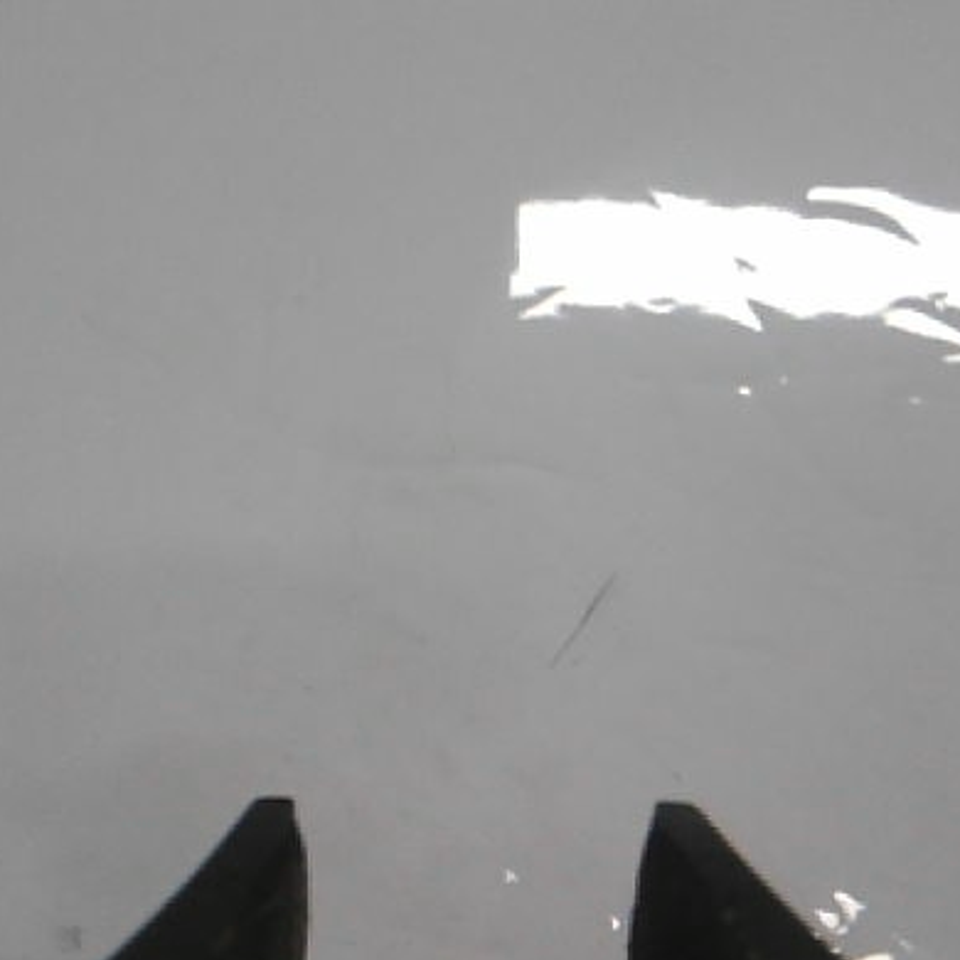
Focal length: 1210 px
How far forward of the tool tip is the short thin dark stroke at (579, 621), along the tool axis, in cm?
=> 6.7
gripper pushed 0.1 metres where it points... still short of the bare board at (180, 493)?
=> no
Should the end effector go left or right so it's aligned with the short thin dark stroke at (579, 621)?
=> right
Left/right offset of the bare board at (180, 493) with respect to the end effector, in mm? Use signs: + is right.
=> -43
